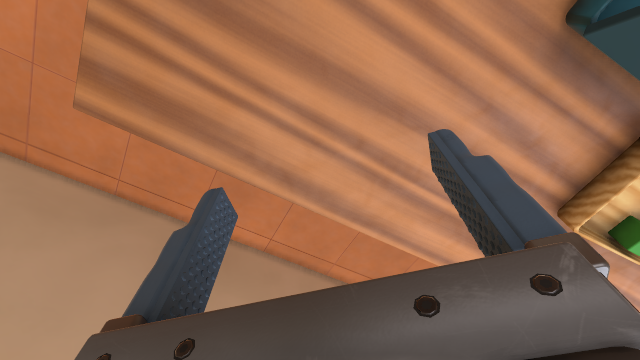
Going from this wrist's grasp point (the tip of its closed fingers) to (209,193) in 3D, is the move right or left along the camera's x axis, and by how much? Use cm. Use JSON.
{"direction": "left", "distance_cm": 5.6}

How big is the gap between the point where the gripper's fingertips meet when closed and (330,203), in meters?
0.22

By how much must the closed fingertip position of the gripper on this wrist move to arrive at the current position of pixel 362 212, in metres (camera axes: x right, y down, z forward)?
(0.049, 0.040, 0.226)

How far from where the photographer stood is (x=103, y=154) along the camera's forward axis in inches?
45.71

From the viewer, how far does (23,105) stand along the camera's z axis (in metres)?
1.06

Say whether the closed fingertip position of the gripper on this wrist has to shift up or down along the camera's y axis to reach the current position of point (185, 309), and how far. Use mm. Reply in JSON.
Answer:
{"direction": "down", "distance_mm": 45}

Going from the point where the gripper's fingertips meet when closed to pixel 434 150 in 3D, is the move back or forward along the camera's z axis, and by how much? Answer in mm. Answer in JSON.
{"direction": "back", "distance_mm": 19}

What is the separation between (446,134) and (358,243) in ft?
4.26

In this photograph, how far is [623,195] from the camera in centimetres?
36.4

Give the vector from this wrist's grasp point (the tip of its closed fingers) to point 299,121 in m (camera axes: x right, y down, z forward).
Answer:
(-0.023, -0.058, 0.165)

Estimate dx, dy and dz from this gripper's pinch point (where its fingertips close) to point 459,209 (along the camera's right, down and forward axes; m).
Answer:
(0.050, 0.012, -0.035)

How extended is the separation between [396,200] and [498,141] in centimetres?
12.4

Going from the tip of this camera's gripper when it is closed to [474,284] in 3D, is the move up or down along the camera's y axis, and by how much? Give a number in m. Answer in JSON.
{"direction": "down", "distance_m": 0.021}

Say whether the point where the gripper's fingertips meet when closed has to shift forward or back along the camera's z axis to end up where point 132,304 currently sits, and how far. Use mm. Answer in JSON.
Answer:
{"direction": "back", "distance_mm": 53}

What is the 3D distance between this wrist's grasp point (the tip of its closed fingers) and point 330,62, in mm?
173

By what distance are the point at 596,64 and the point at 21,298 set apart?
1.27 metres

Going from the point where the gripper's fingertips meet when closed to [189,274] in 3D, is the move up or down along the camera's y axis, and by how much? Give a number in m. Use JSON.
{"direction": "down", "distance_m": 0.035}

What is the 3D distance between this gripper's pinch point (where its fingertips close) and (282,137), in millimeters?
184

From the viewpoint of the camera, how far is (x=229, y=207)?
15.8 cm

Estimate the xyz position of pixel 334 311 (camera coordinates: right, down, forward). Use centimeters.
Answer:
(0.3, 2.6, 6.3)
